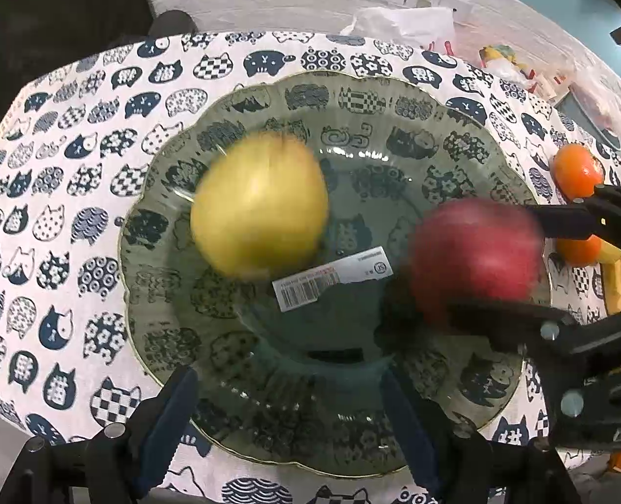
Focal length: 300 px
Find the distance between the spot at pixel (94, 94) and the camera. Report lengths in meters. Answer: About 0.241 meters.
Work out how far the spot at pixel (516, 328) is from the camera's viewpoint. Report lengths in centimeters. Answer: About 8.2 centimeters.
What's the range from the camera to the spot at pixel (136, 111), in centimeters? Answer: About 23.9 centimeters.
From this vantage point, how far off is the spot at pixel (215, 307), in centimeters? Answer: About 18.0 centimeters.
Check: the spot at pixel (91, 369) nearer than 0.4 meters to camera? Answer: Yes.
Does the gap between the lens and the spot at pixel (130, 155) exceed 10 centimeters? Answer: Yes.
